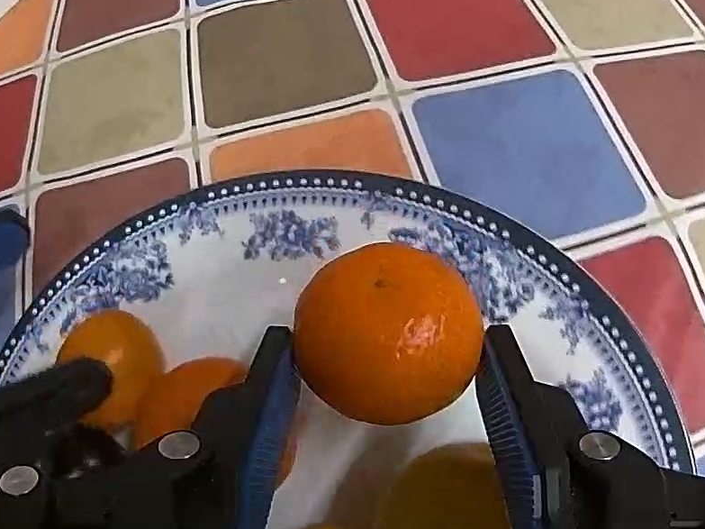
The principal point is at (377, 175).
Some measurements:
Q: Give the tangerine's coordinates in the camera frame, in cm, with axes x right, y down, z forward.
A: (0.0, 2.6, 9.9)
